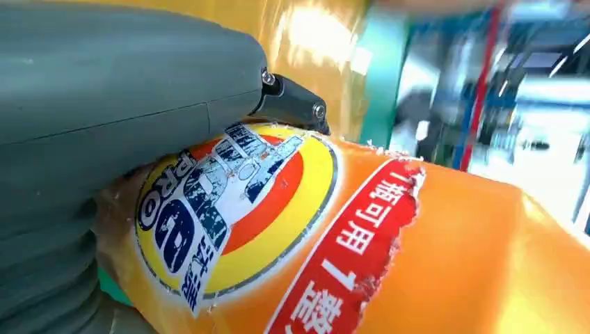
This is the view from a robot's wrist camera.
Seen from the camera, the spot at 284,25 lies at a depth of 15.5 in.
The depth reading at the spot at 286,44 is 16.0 in.
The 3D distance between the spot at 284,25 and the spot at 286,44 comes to 1.0 in.
